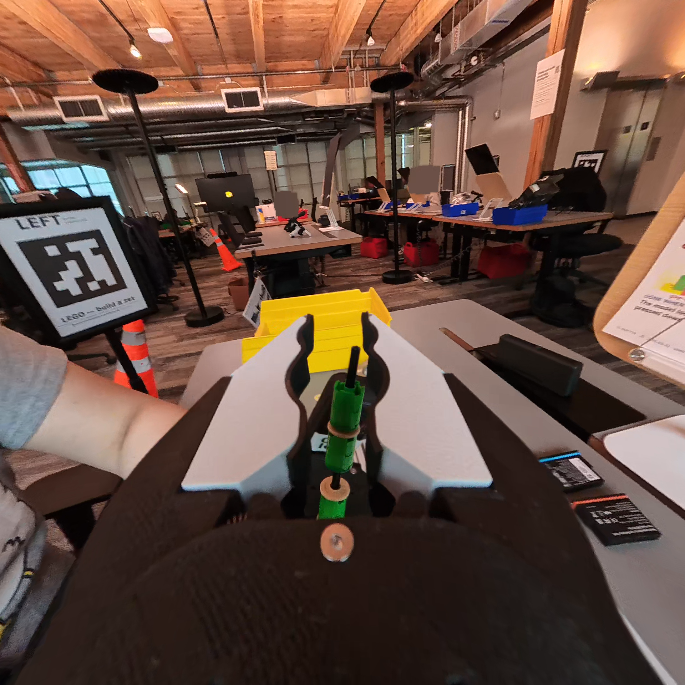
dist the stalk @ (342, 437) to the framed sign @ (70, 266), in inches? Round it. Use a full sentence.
The 3D distance between the stalk @ (342, 437) and the framed sign @ (70, 266) comes to 33in.
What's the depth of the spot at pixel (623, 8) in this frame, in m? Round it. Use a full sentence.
The spot at pixel (623, 8) appears at a camera distance of 4.10m.
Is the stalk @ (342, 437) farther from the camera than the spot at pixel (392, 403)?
yes
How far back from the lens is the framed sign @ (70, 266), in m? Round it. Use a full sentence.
Looking through the camera, the framed sign @ (70, 266) is about 0.67m away.
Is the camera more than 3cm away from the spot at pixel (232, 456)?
yes
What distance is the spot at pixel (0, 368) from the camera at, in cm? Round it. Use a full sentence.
From where the picture was taken, the spot at pixel (0, 368) is about 27cm away.
